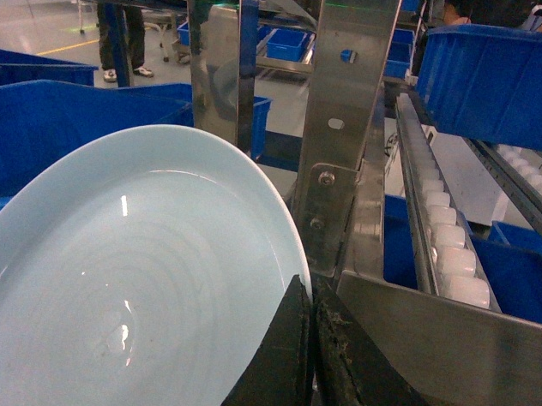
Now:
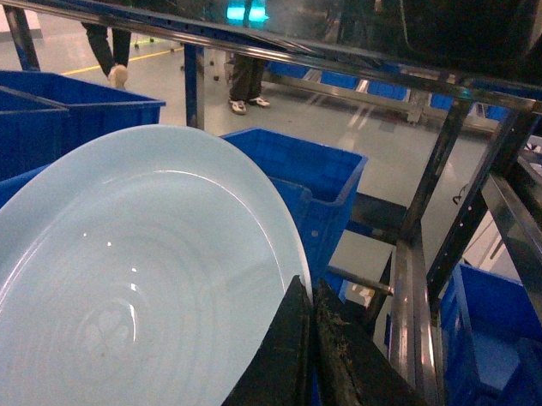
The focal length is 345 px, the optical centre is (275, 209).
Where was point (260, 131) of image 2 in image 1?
[183, 85]
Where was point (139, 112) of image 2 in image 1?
[72, 74]
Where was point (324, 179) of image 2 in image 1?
hidden
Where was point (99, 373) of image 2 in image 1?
moved
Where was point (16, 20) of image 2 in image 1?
out of view
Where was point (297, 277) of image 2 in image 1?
on the gripper
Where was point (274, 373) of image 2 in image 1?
on the gripper
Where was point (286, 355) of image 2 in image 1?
on the gripper
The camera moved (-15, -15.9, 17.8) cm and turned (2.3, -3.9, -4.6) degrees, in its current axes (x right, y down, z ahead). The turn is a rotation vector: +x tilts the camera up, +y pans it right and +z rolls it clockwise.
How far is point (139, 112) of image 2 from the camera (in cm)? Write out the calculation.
Match in image 1: (72, 74)
Lens distortion: small
Without the rotation = (72, 74) rotated by (-2.3, 3.9, 4.6) degrees = (115, 80)
Parallax in y = 80 - 112 = -32 px
Pixels from centre = 80 - 209 = -129 px
Depth = (focal length × move down - pixels from centre × move ahead) / parallax = (345 × (-15.9) - (-129) × 17.8) / (-32) = (-5485.5 - (-2296.2)) / (-32) = -3189.3 / (-32) = 99.7 cm
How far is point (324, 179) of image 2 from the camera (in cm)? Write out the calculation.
Match in image 1: hidden, so can't triangulate
Depth by eye ≈ 94.9 cm
